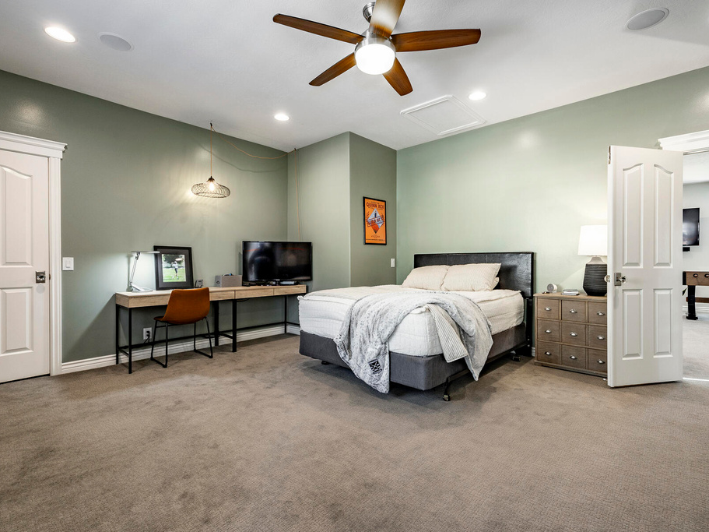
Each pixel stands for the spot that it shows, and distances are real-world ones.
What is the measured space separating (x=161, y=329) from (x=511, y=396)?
3.86m

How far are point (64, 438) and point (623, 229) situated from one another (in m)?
4.38

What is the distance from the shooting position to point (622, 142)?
3.55 metres

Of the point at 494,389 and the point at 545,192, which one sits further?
the point at 545,192

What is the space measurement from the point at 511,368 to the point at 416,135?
322 centimetres

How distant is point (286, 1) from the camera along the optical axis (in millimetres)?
2378

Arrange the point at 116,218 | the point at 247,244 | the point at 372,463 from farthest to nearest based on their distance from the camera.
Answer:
1. the point at 247,244
2. the point at 116,218
3. the point at 372,463

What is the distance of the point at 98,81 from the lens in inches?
136

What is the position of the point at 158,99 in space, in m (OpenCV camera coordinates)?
(-2.09, -1.78, 3.82)

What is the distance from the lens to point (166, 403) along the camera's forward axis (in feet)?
9.09

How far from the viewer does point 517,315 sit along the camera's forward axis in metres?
3.79

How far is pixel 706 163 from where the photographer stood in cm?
332

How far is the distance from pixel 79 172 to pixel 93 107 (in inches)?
28.5

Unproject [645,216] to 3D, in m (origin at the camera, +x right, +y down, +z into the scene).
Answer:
(2.53, -0.43, 3.01)

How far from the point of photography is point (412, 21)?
259cm

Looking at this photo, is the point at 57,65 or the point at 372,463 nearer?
the point at 372,463

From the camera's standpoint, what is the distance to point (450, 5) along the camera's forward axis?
2410mm

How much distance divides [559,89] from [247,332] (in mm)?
4739

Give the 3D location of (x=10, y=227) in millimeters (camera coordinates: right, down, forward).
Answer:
(-3159, -358, 3323)

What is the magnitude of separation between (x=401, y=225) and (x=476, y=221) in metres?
1.22

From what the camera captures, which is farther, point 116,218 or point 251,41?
point 116,218

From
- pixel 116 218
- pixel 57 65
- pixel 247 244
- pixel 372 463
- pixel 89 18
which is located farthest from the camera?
pixel 247 244

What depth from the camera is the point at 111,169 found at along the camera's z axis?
390 cm
